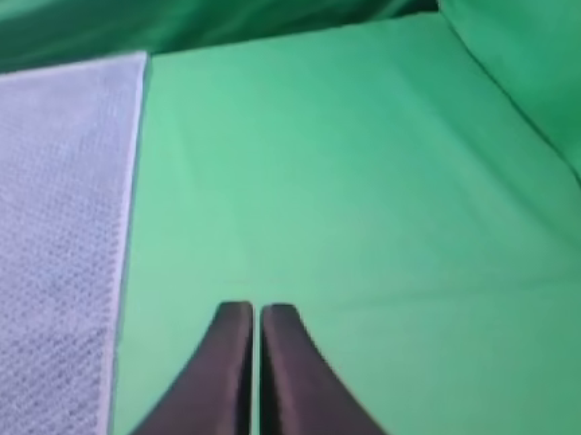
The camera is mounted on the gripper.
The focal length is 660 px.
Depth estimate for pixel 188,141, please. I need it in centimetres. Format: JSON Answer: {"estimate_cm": 58.0}
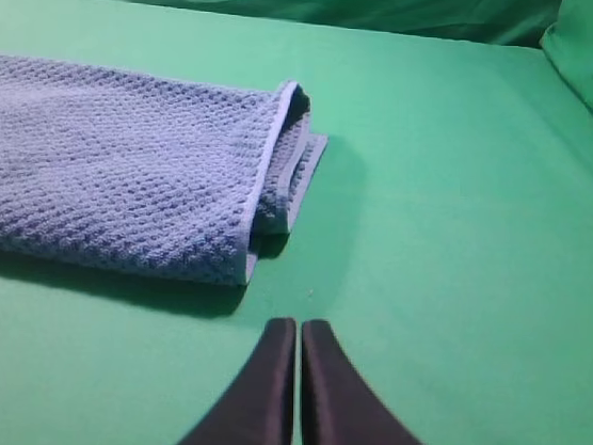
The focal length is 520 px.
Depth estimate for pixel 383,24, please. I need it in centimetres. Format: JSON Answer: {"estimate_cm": 68.1}
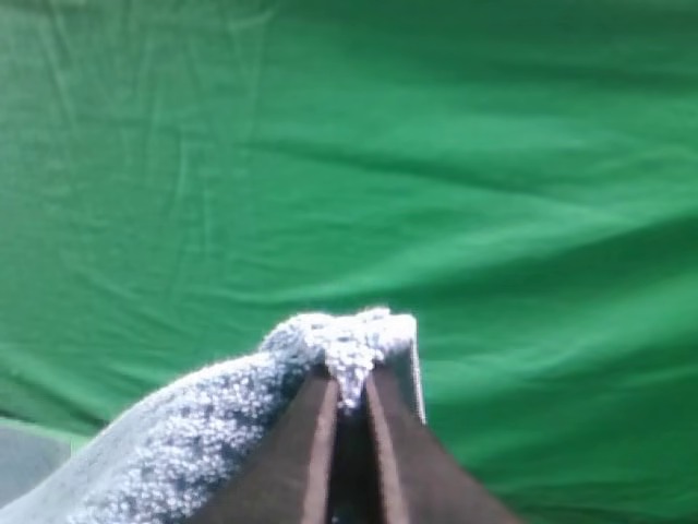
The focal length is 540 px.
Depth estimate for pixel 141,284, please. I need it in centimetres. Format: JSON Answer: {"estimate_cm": 44.5}
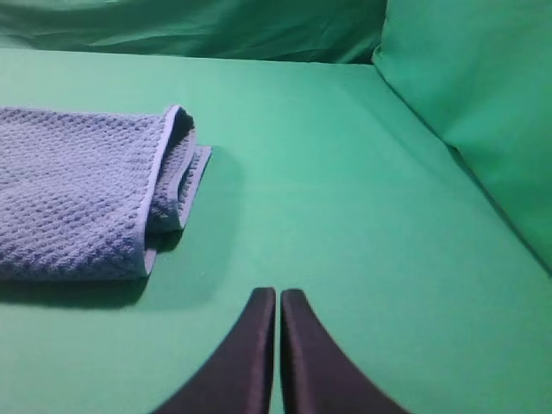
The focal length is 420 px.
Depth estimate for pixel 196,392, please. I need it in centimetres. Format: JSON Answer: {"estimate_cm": 7.0}
